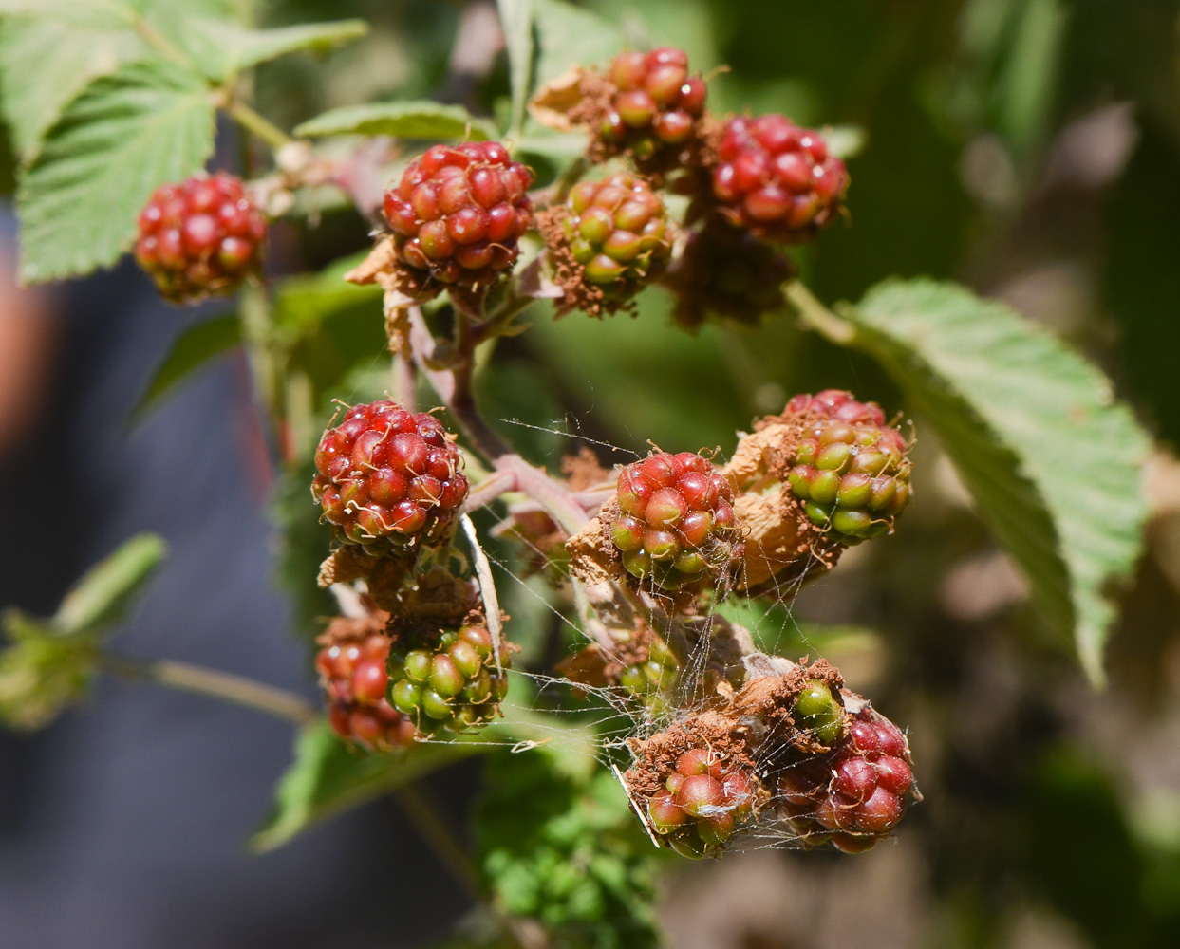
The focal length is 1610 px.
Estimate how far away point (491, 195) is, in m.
0.119
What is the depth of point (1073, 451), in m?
0.170
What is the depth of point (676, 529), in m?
0.108
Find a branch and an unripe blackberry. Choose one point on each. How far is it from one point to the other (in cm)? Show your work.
Branch: pixel (483, 432), depth ≈ 12.8 cm
Unripe blackberry: pixel (388, 477), depth ≈ 10.9 cm
Offset across the image ≈ 0.6 cm
Depth offset = 12.8 - 10.9 = 1.9 cm
Total distance = √(offset across the image² + depth offset²) = √(0.6² + 1.9²) = 2.0 cm
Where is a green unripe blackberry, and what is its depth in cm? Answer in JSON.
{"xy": [849, 466], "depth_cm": 11.6}
